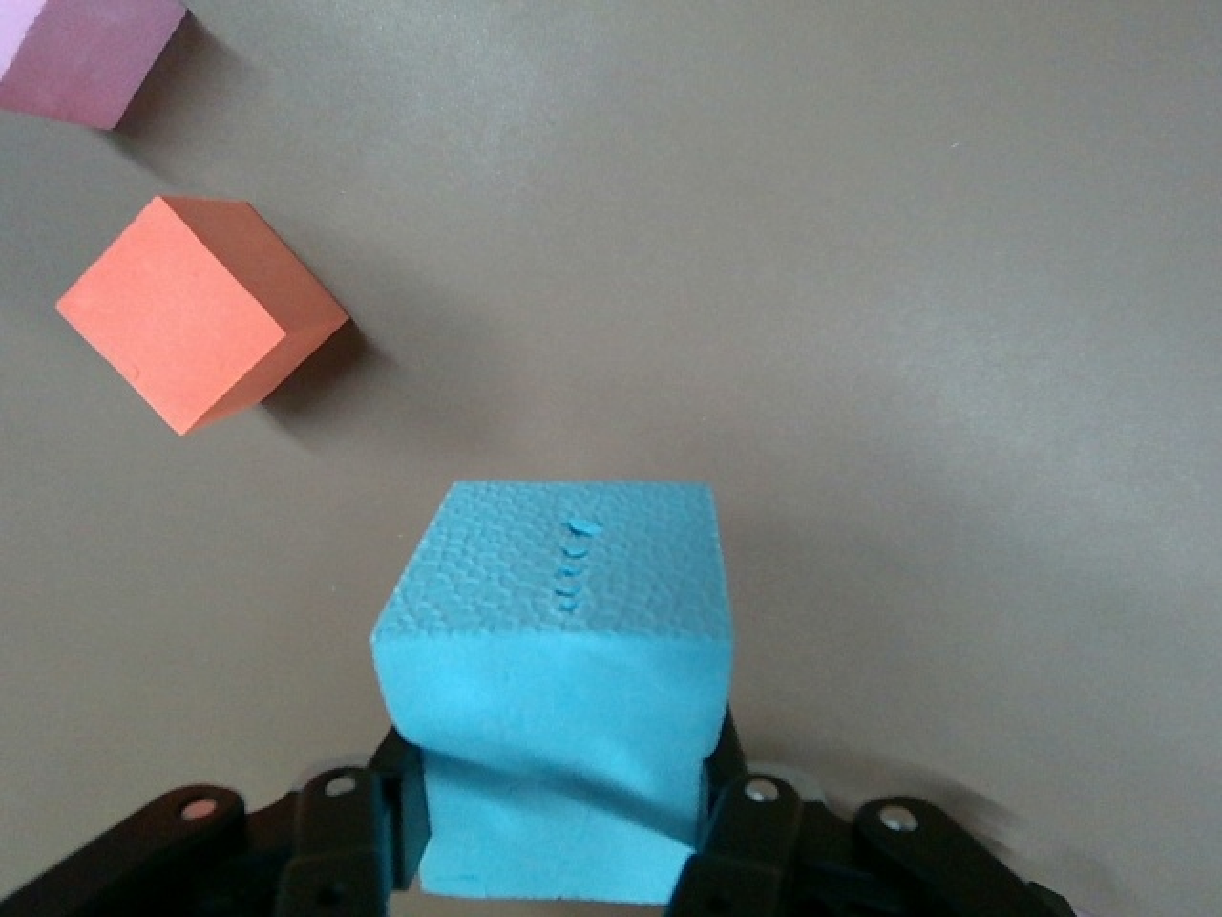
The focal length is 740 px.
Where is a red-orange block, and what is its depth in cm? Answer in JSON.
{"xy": [197, 304], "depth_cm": 25.9}
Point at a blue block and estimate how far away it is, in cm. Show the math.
Position in the image: (554, 640)
Edges: (382, 692), (728, 692)
Size in pixels = 728 - 382 = 346 px
Physical size ~ 5.6 cm
Depth = focal length * physical size / size in pixels = 740 * 5.6 / 346 = 12.0 cm
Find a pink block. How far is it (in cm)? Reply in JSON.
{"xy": [79, 58], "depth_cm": 26.0}
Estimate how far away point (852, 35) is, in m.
0.28
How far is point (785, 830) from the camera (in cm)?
10.6
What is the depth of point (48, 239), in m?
0.31
